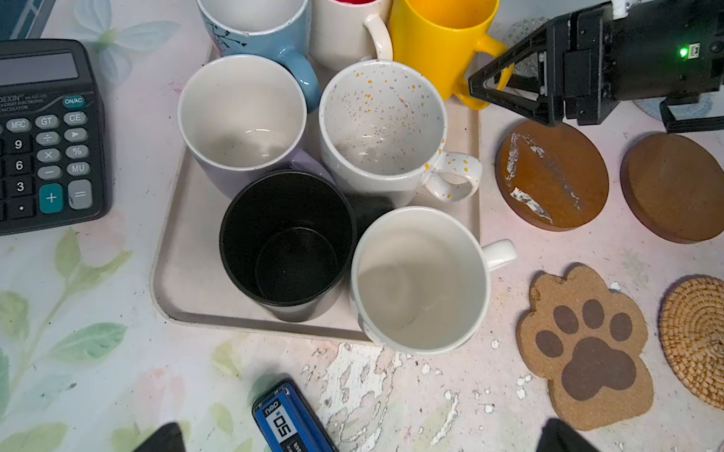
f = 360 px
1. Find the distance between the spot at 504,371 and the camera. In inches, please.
12.0 inches
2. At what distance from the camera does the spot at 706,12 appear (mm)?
193 millimeters
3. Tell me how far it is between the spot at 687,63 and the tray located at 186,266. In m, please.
0.362 meters
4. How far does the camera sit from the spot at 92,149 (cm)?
30.4 centimeters
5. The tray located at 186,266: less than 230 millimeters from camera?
no
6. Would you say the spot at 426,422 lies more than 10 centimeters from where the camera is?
yes
